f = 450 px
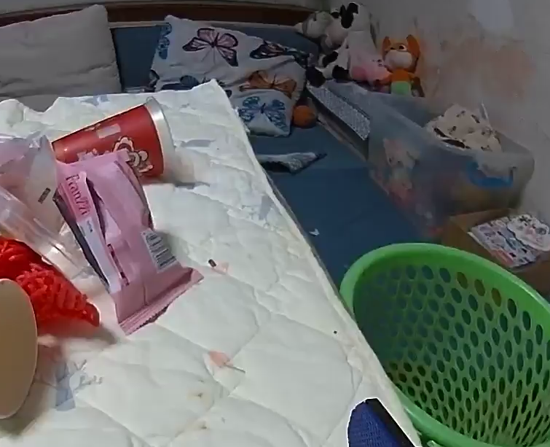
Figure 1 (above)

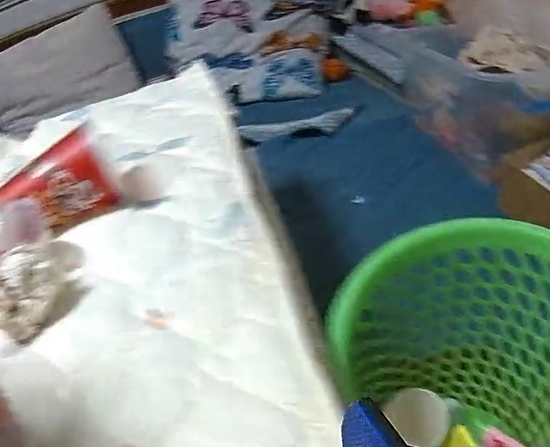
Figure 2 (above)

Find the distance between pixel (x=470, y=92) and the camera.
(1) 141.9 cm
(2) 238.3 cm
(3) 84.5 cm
3
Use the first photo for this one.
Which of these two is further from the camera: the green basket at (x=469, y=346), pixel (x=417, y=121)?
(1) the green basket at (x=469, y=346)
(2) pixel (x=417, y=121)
2
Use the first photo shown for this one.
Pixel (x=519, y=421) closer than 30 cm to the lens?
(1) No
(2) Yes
1
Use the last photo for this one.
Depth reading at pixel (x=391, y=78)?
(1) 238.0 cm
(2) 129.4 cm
2
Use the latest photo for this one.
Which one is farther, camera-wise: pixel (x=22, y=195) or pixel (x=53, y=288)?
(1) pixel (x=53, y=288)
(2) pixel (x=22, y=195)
2
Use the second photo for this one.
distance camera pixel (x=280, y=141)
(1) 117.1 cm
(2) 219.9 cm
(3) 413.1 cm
1
